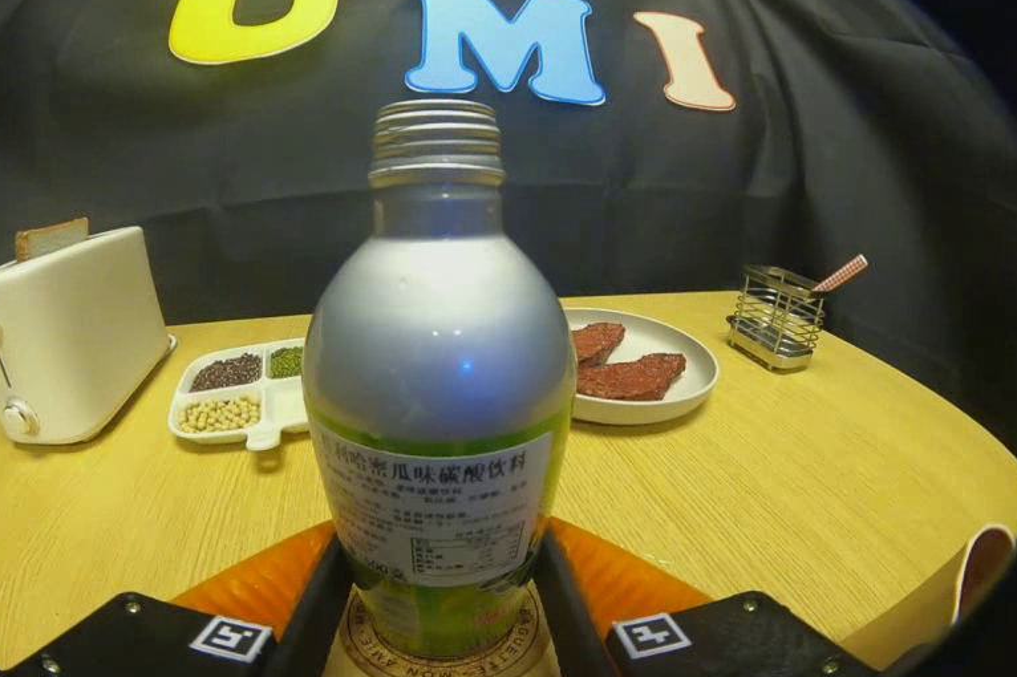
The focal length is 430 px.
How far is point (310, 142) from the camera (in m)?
0.519
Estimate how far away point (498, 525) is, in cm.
9.2
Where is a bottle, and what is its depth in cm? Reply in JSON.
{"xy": [440, 339], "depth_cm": 7.6}
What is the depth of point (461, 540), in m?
0.091
